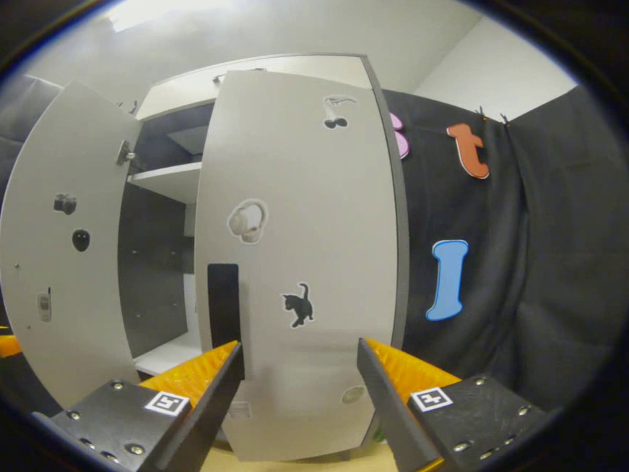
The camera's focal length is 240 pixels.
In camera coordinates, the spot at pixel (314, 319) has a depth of 10.7 in.
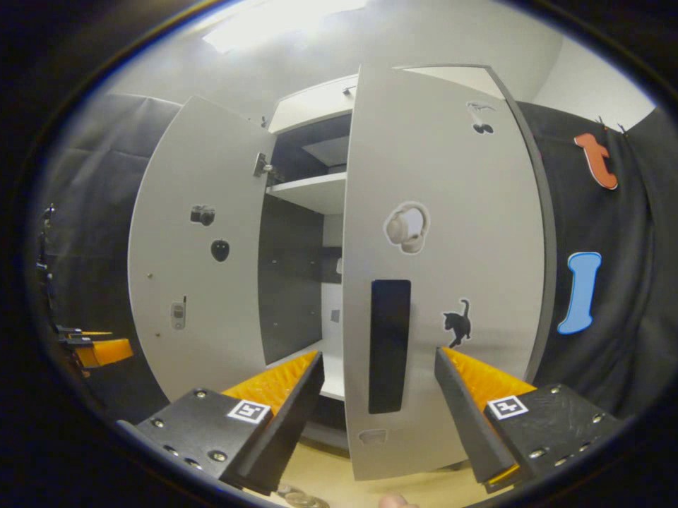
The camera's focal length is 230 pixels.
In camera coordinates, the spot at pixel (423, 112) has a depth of 8.3 in.
